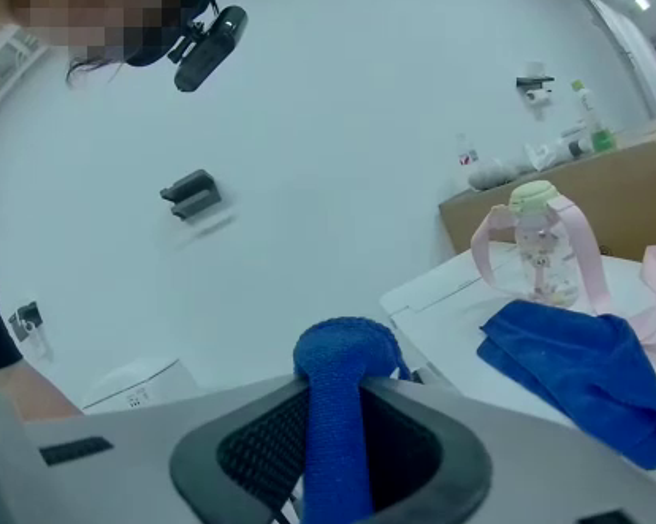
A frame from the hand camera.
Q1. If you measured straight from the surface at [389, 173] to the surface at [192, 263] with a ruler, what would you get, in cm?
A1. Estimated: 81.0 centimeters.

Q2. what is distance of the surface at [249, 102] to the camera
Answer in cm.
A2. 80.9 centimeters from the camera.

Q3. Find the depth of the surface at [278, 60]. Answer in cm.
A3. Roughly 81.1 centimeters from the viewpoint.

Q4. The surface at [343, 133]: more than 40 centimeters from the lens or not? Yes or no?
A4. Yes.

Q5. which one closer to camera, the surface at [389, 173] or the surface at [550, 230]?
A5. The surface at [550, 230].

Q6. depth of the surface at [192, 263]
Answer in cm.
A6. Its depth is about 82.1 centimeters.

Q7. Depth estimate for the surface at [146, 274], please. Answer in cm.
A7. 80.7 centimeters from the camera.

